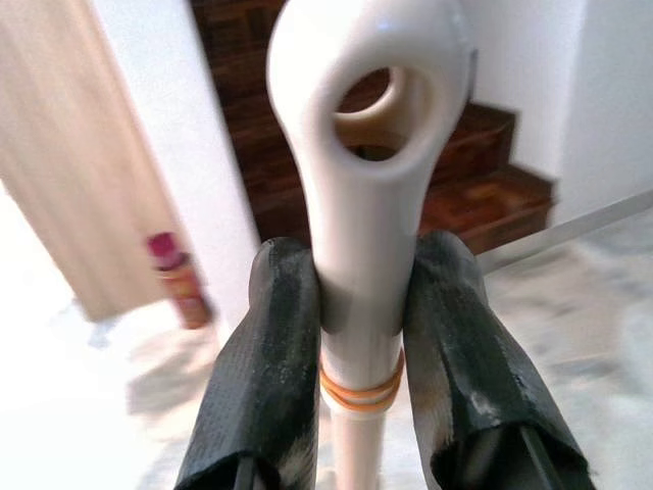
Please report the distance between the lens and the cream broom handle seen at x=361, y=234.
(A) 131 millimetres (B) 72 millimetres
(B)
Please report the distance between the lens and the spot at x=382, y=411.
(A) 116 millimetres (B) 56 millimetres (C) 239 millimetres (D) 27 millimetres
(A)
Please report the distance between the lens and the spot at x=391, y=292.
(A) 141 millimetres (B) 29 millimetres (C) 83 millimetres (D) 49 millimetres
(C)
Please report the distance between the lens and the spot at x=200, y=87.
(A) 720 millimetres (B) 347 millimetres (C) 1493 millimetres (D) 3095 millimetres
(A)
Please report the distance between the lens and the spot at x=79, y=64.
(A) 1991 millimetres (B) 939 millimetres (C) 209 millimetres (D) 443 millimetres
(B)
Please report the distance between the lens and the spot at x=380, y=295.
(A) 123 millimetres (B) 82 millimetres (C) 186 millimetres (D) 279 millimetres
(B)
